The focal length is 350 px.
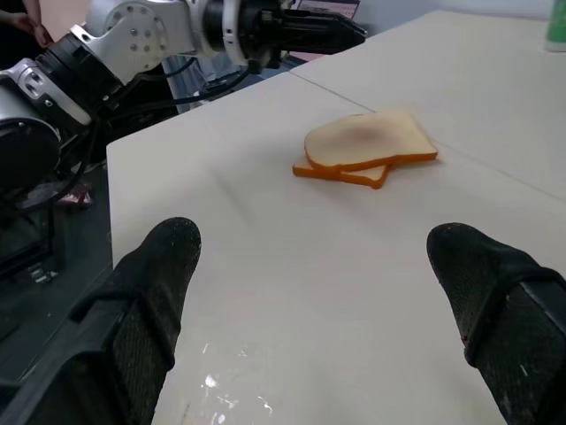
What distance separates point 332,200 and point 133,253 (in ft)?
0.964

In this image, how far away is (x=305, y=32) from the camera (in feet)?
0.964

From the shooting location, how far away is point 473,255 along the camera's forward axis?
3.21 inches

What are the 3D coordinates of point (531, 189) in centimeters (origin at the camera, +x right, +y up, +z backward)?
(22.5, 2.2, -30.7)

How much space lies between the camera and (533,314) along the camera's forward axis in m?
0.062

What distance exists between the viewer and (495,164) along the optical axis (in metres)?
0.342

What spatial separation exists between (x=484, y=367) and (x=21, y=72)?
35.3cm

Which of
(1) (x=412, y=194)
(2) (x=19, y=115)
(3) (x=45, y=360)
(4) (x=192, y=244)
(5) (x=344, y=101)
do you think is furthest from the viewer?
(5) (x=344, y=101)

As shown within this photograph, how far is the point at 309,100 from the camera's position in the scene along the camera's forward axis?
558 millimetres

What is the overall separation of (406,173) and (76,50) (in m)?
0.324

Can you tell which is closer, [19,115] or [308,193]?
[19,115]

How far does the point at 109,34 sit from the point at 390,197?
28.9 cm

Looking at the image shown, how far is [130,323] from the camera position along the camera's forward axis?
62 millimetres

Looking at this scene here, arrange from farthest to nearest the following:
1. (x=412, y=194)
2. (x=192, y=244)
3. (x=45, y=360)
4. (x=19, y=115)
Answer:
(x=412, y=194), (x=19, y=115), (x=192, y=244), (x=45, y=360)

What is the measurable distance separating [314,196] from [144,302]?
0.314 metres

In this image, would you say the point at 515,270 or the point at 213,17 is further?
the point at 213,17

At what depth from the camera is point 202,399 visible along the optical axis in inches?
9.27

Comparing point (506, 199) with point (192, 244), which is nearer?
point (192, 244)

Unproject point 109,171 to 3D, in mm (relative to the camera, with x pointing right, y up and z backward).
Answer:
(-258, 64, -526)

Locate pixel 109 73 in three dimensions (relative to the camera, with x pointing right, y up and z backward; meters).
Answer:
(-0.146, 0.121, -0.296)

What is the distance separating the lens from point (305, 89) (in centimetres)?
59.5

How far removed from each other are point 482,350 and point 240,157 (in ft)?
1.370

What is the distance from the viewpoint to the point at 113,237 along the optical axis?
0.397 metres
